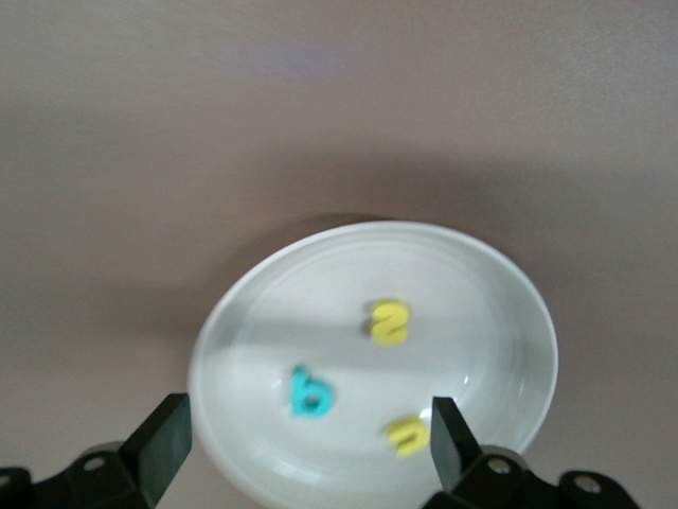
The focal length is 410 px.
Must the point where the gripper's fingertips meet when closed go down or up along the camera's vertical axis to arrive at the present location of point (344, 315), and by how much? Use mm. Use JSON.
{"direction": "up", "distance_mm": 27}

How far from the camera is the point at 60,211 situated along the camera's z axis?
205 mm

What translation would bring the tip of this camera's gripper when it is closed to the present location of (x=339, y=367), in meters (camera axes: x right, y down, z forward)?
(0.010, 0.005, 0.075)

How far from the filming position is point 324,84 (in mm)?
191

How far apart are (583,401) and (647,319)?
2.59 inches

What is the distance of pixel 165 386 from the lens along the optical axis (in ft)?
0.803

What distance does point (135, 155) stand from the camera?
0.197 meters

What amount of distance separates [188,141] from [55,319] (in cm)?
12.7

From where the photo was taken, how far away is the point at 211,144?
19.7 cm

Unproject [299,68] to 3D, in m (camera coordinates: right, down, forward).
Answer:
(-0.019, -0.086, 0.188)

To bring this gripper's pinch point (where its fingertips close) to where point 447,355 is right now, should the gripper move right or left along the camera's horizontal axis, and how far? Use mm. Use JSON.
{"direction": "right", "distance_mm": 73}

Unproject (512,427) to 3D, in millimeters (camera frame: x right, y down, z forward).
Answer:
(103, 104, 246)

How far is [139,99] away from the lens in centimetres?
18.9

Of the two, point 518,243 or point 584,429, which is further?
point 584,429

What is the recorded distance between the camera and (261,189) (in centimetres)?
20.6

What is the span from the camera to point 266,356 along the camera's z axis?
23.1 cm

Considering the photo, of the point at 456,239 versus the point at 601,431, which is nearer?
the point at 456,239

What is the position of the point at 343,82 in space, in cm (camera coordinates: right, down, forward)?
(0.1, -8.1, 19.1)

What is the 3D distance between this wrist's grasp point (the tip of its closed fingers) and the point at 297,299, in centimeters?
6.7

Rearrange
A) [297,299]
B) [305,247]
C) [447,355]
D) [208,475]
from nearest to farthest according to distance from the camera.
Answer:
[305,247]
[297,299]
[447,355]
[208,475]

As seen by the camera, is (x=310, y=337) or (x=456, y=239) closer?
(x=456, y=239)

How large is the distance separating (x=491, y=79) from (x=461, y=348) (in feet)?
0.477

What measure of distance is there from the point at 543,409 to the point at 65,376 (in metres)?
0.279

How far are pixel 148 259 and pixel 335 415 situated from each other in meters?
0.142

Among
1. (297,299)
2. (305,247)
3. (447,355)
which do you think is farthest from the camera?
(447,355)

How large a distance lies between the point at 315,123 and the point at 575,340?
0.659ft

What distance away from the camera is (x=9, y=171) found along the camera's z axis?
0.197 metres
